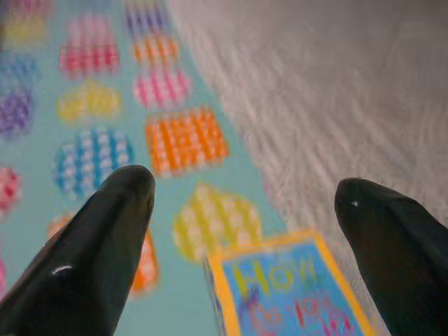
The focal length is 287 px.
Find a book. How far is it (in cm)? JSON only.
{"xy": [294, 293], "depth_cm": 32.6}
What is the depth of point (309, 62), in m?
0.665
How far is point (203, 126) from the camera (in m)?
0.509
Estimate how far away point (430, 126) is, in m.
0.528
